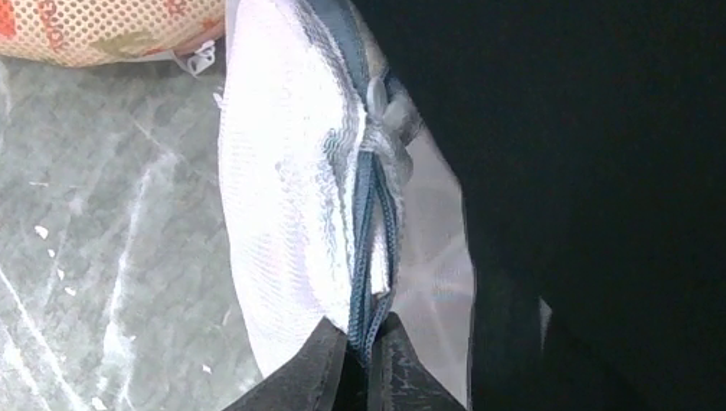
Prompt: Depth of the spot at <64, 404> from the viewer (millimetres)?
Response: Roughly 275 millimetres from the viewpoint.

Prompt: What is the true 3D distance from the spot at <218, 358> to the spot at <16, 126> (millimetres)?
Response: Estimated: 143 millimetres.

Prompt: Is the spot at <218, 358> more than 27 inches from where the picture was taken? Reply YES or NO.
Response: NO

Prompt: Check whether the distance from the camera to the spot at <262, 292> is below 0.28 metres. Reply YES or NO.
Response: YES

